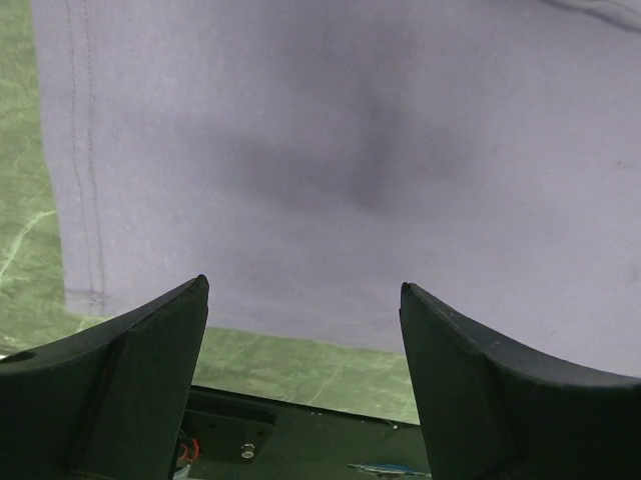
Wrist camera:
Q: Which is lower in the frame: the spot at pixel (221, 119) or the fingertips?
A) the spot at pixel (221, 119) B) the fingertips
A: B) the fingertips
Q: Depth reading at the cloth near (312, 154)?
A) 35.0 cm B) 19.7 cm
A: B) 19.7 cm
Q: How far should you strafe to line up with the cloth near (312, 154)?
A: right 0.2 cm
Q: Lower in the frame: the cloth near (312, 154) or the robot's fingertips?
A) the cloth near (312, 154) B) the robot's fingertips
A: B) the robot's fingertips
